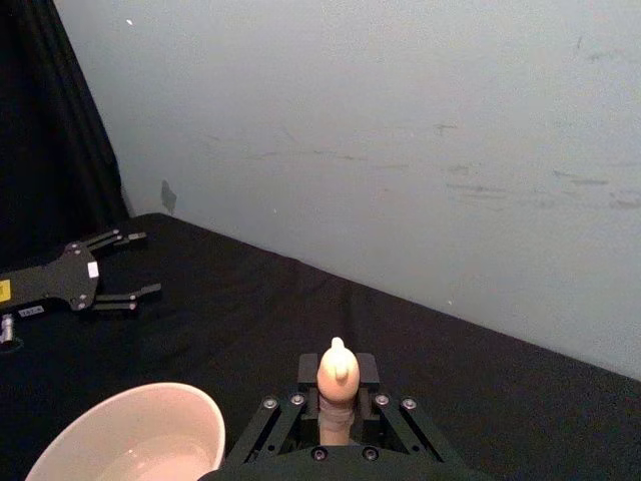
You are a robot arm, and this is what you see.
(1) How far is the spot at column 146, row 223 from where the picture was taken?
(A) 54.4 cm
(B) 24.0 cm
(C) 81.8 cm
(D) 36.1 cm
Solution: C
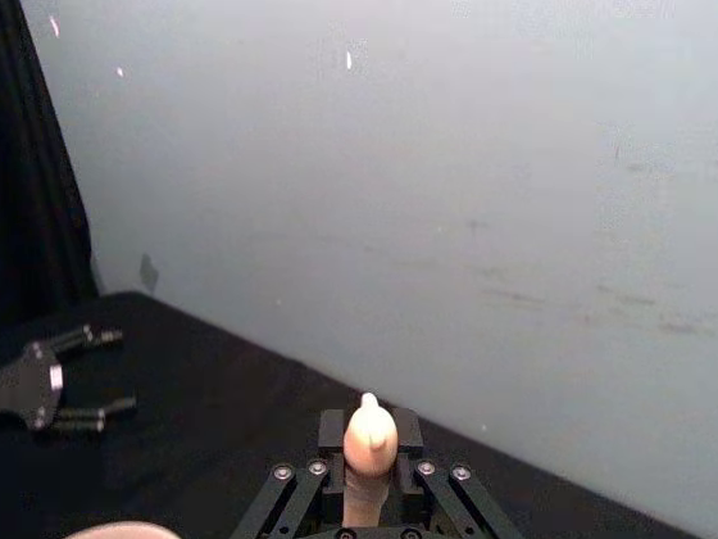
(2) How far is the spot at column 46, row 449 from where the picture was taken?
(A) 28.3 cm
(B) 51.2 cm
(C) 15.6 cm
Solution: B
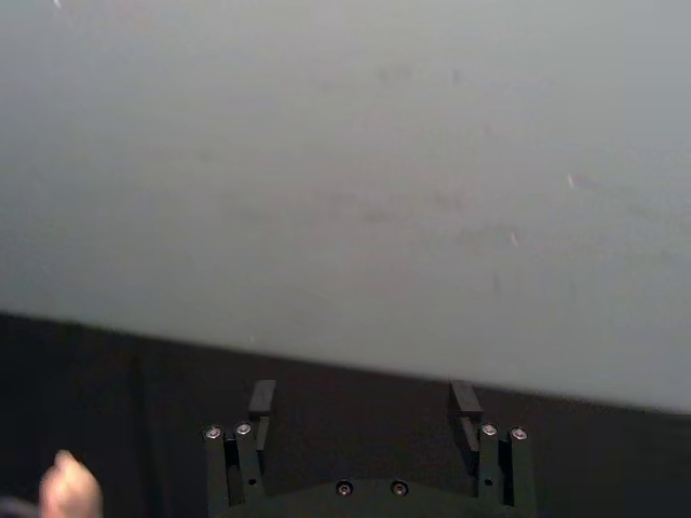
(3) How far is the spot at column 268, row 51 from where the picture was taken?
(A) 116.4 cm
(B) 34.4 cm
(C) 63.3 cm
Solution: B
